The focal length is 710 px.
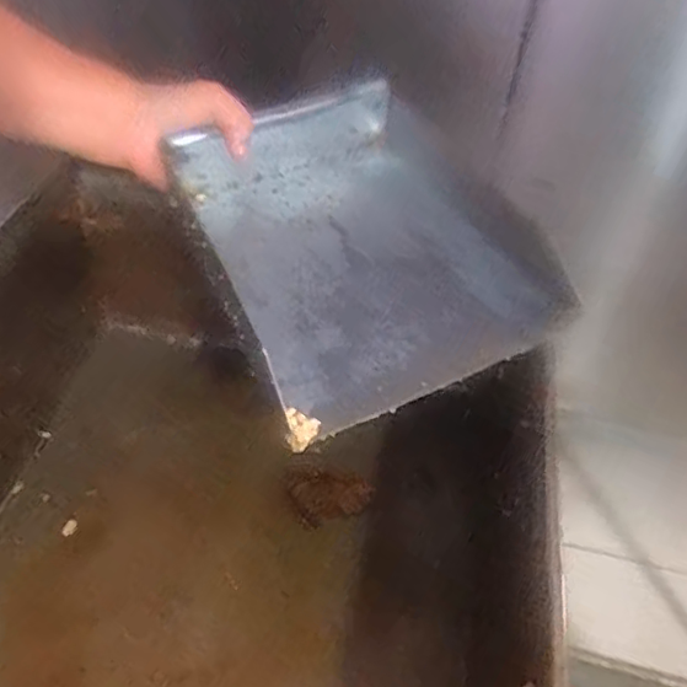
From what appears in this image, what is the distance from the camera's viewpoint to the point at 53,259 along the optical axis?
2.087ft

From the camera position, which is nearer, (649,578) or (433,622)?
(433,622)

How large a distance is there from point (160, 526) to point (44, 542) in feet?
0.311

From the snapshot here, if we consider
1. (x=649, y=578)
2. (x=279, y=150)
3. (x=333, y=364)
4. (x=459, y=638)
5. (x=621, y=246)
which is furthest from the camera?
(x=649, y=578)

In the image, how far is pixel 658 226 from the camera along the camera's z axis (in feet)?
3.756

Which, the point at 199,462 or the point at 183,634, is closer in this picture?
the point at 183,634

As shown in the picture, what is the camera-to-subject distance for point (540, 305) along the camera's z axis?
0.488m

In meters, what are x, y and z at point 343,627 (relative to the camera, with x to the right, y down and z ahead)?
(0.000, 0.222, 0.554)

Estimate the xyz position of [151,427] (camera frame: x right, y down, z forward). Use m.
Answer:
(-0.182, 0.079, 0.670)

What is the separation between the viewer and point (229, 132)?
20.55 inches

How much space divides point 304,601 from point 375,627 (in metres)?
0.061

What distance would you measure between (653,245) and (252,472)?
854 millimetres

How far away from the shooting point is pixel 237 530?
0.611 meters

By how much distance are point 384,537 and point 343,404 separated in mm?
187

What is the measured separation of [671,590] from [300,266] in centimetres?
137.4

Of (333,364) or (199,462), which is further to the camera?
(199,462)

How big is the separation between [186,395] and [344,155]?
10.78 inches

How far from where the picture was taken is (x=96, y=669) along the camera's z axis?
525 mm

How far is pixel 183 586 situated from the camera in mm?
574

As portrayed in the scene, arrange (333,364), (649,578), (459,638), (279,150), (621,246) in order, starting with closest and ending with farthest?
(333,364), (459,638), (279,150), (621,246), (649,578)

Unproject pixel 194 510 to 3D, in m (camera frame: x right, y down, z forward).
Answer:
(-0.131, 0.147, 0.622)

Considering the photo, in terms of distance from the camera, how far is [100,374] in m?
0.690

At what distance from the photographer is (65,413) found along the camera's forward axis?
669 millimetres
